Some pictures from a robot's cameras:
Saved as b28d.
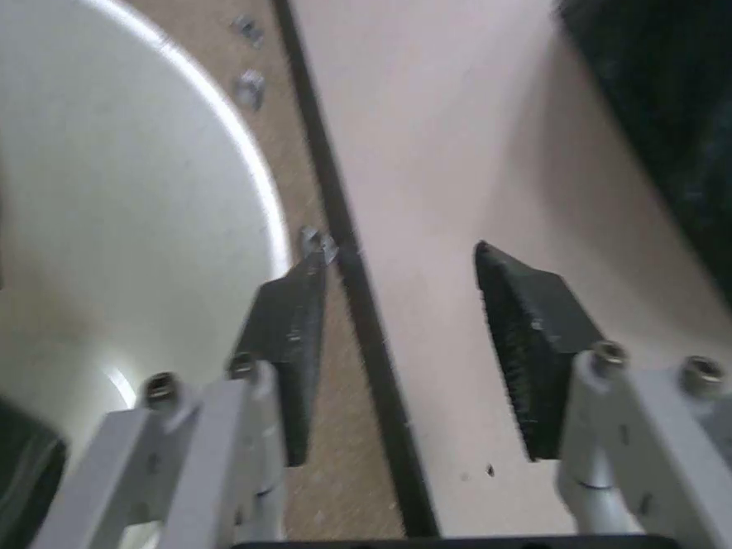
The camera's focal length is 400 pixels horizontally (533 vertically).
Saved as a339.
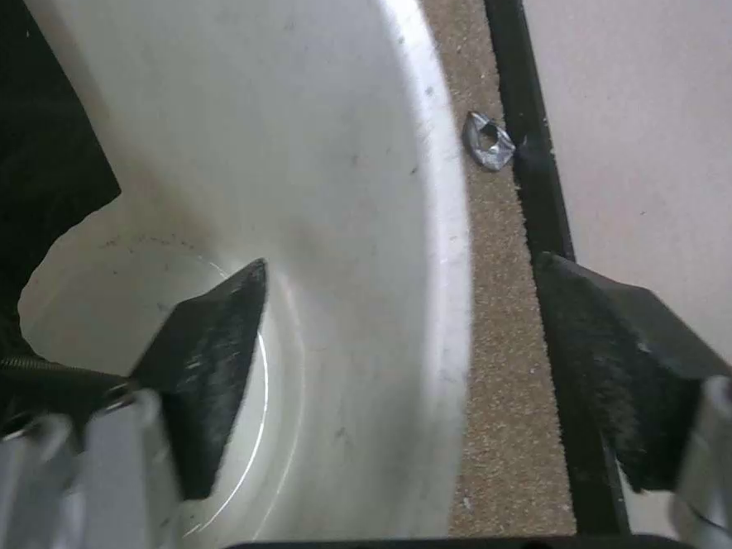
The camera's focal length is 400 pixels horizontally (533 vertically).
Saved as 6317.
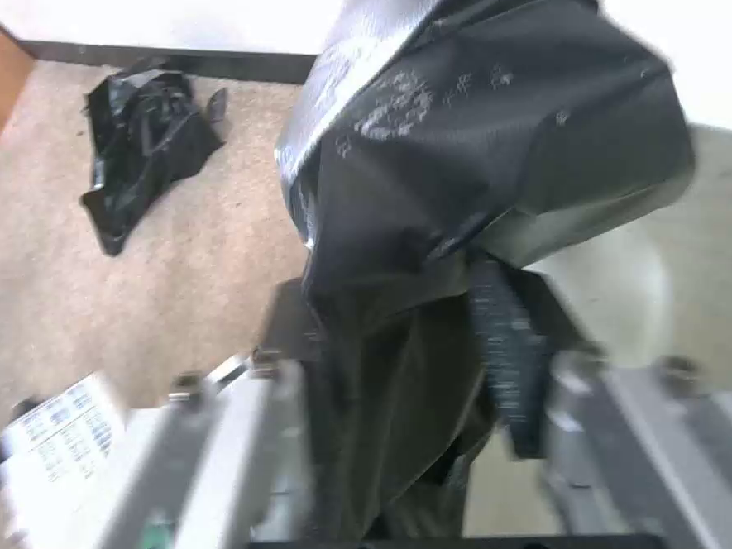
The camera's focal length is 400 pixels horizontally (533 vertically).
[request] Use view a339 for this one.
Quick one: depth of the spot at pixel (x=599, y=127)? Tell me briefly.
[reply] Depth: 0.381 m.
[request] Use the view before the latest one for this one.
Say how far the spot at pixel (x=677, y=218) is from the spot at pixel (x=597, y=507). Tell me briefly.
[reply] Roughly 0.200 m.
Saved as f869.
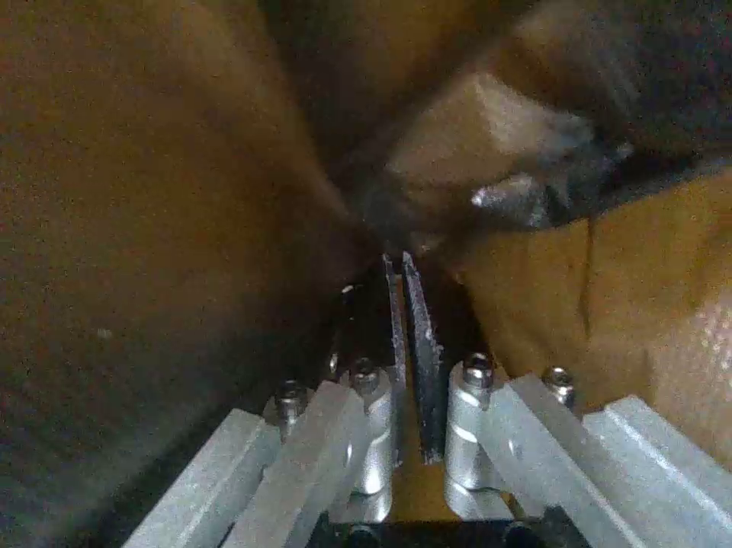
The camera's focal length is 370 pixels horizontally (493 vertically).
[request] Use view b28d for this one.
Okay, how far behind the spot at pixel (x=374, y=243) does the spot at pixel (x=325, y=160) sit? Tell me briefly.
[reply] 0.094 m, approximately.
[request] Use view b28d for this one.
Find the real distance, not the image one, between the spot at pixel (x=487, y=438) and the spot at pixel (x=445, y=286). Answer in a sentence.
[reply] My estimate is 0.136 m.
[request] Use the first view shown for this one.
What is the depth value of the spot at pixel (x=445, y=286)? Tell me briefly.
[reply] About 0.479 m.
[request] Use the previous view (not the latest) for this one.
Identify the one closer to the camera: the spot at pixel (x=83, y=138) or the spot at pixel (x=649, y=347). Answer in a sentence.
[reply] The spot at pixel (x=649, y=347) is the nearer one.
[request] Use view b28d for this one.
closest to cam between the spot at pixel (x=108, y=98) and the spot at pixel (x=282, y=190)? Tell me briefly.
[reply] Looks like the spot at pixel (x=108, y=98).
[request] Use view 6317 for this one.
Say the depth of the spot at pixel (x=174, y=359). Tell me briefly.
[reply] 0.637 m or so.
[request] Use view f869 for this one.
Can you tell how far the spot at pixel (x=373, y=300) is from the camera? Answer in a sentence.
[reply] It's roughly 0.119 m from the lens.
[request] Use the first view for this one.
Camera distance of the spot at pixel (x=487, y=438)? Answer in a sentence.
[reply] It's 0.431 m away.
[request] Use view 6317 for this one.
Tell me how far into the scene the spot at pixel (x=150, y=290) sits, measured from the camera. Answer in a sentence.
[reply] I'd say 0.690 m.
